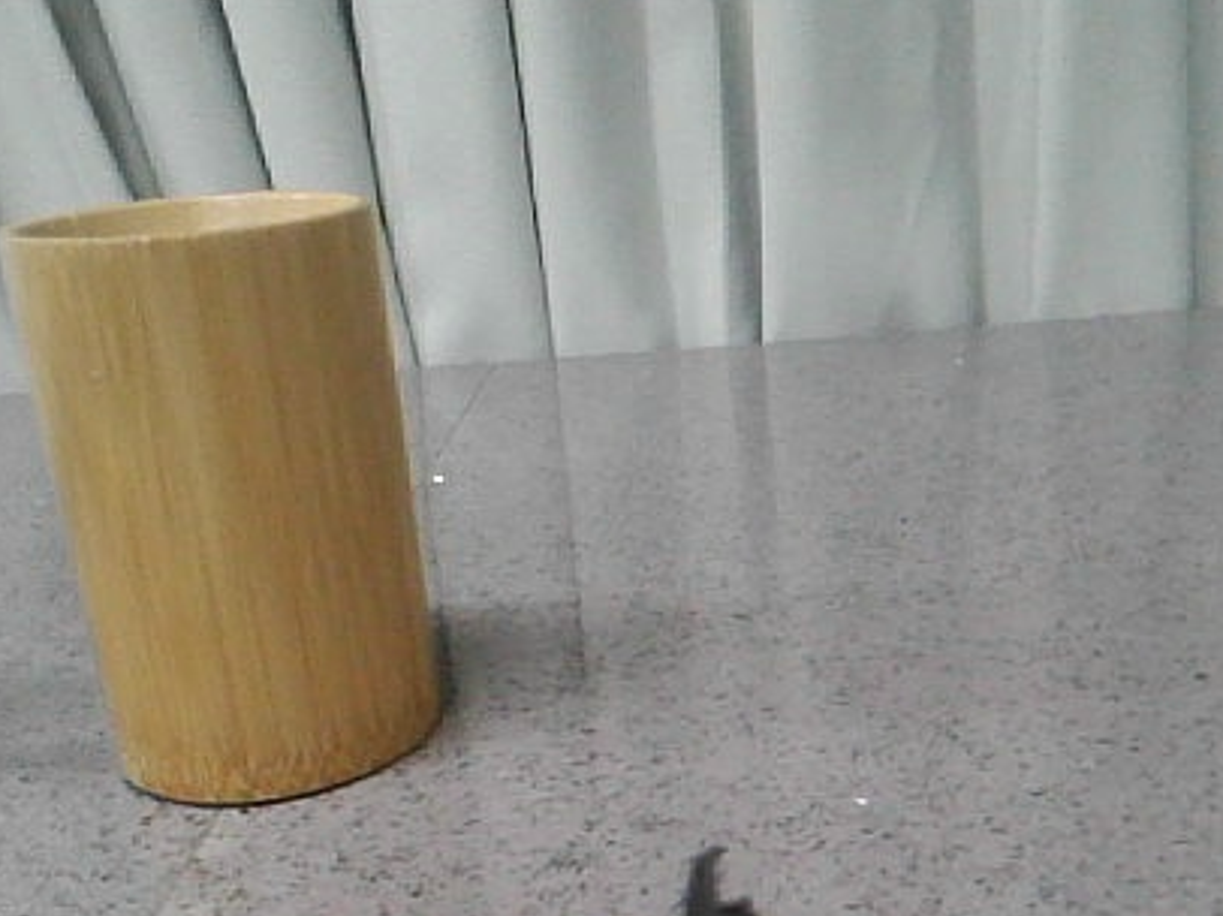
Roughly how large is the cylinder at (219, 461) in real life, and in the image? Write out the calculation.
Actual span ≈ 14.9 cm
Opposite edges: (182, 199), (267, 799)
Span in pixels = √((267 - 182)² + (799 - 199)²) = 606 px
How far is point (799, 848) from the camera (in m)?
0.312
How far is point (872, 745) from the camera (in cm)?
35.0
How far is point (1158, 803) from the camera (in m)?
0.317
